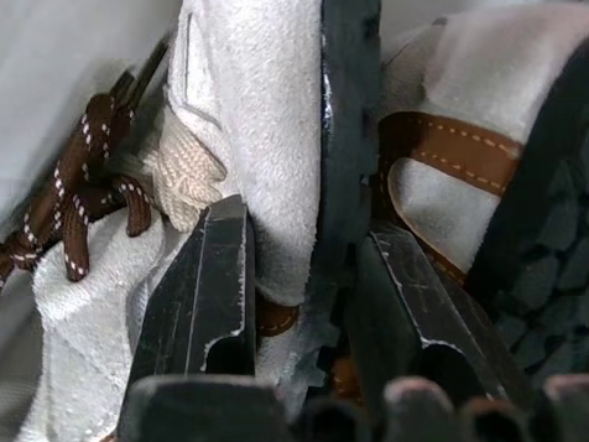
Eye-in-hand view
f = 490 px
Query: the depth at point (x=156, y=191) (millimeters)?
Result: Maybe 117 mm.
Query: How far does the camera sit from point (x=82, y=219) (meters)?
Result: About 0.110 m from the camera.
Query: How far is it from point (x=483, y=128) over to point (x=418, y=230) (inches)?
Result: Just about 0.9 in.
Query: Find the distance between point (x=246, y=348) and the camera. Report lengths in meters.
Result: 0.064 m, roughly.
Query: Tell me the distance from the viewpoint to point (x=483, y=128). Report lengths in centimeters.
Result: Approximately 9.6 cm.
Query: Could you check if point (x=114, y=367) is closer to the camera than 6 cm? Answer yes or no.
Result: no
